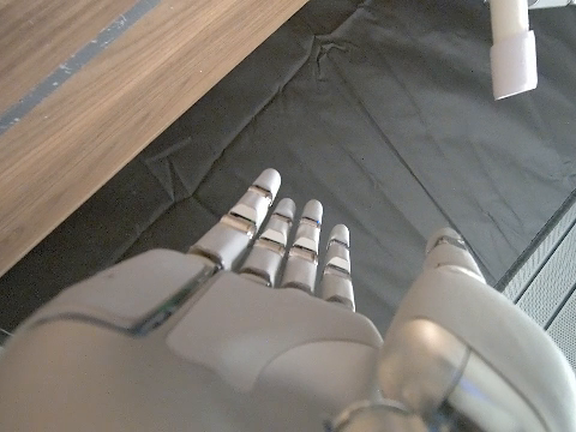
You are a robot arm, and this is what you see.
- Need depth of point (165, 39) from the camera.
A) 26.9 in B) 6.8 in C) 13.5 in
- C
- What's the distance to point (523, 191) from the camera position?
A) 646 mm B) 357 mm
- A
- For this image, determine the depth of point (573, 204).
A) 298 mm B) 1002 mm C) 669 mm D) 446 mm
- C
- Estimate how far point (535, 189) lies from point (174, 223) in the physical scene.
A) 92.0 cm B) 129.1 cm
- A
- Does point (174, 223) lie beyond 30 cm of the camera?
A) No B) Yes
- B
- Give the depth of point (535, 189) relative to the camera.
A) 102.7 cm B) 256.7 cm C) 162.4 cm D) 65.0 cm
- D
